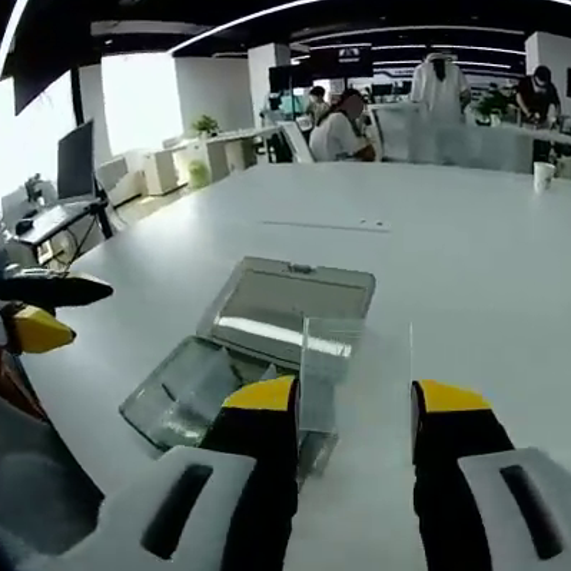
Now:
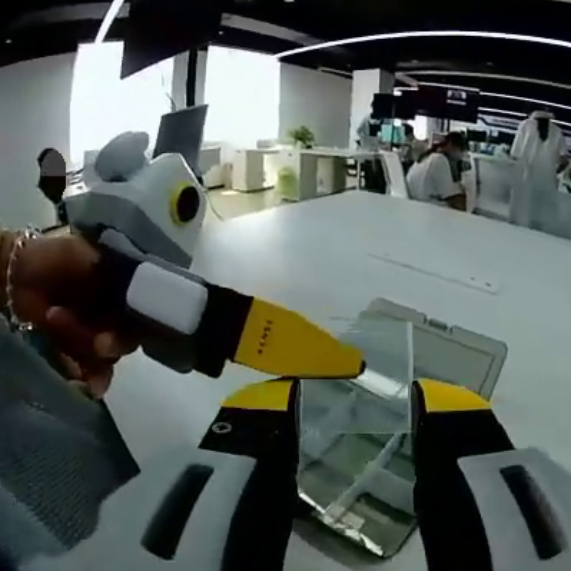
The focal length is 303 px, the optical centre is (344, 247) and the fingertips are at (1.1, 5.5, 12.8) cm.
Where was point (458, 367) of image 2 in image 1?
[326, 305]
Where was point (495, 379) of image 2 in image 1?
[366, 310]
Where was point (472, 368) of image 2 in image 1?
[342, 304]
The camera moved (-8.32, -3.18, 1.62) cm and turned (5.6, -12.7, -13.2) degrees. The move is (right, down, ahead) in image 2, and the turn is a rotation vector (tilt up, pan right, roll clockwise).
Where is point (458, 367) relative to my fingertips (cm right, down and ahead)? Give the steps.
Match in image 1: (326, 305)
Lens distortion: too large to triangulate
Depth by eye ≈ 26.6 cm
Right of the camera ≈ 11.2 cm
Down from the camera ≈ 11.8 cm
Offset = (right, down, depth) − fingertips = (11.2, 11.8, 26.6) − (1.1, 5.5, 12.8) = (10.1, 6.3, 13.8) cm
Between the fingers? no
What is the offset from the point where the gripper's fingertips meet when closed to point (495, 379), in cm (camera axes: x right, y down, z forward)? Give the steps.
Match in image 1: (366, 310)
Lens distortion: too large to triangulate
Depth by eye ≈ 24.4 cm
Right of the camera ≈ 14.5 cm
Down from the camera ≈ 12.8 cm
Offset = (right, down, depth) − fingertips = (14.5, 12.8, 24.4) − (1.1, 5.5, 12.8) = (13.4, 7.3, 11.6) cm
Between the fingers? no
